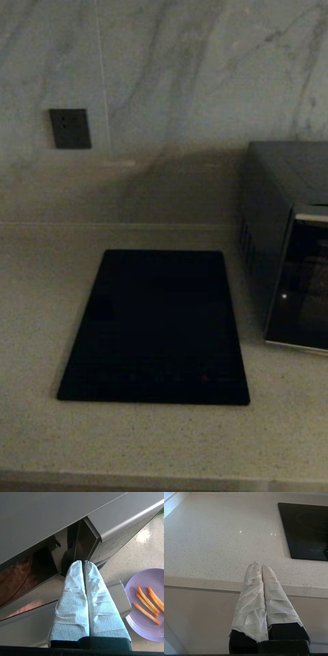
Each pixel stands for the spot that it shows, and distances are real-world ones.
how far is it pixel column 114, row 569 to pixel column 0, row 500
353mm
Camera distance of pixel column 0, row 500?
134mm
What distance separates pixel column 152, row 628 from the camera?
418mm
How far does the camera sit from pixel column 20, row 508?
136mm
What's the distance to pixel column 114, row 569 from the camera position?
439mm
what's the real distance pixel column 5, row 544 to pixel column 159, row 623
433mm
